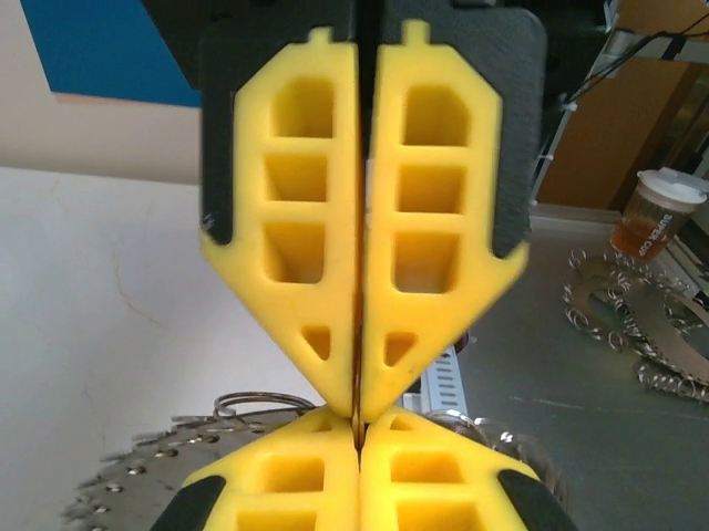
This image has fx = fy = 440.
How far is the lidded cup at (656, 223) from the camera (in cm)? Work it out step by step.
Real span ≈ 14.3 cm
Edge pixels: (641, 261), (677, 173)
Span in the image = sqrt((677 - 641)^2 + (261 - 173)^2) = 95 px
Distance = focal length * real span / span in the image = 440 * 14.3 / 95 = 66.2 cm
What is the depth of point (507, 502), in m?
0.058
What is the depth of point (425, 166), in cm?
6.8
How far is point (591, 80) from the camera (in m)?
0.628
